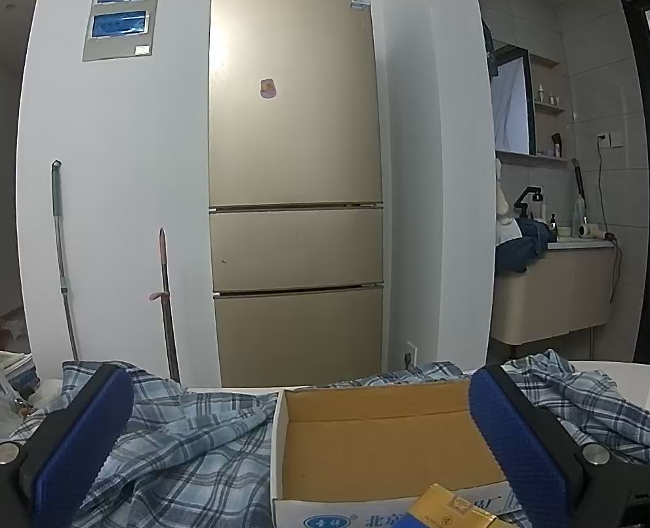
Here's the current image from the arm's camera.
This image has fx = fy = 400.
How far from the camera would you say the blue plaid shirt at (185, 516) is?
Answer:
26 centimetres
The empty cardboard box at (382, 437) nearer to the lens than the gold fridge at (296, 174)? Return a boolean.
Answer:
True
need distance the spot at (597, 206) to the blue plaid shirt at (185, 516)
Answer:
237 centimetres
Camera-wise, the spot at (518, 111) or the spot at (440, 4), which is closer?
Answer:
The spot at (440, 4)
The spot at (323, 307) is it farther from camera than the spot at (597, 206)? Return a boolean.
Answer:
False
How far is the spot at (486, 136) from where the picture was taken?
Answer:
137 centimetres
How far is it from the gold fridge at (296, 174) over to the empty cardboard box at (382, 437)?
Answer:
90 centimetres
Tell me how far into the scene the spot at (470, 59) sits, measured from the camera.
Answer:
132 centimetres
